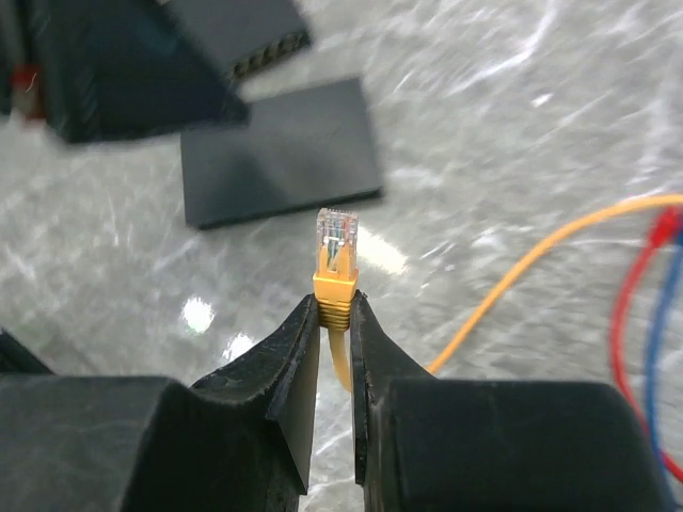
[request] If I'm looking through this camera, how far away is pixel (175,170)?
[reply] 37.2 centimeters
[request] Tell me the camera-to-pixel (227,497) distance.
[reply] 5.3 centimeters
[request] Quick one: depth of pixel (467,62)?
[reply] 35.7 centimeters
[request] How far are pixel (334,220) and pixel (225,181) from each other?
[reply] 23.2 centimeters
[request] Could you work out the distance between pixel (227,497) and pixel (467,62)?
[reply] 37.9 centimeters
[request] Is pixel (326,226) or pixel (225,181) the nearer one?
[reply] pixel (326,226)
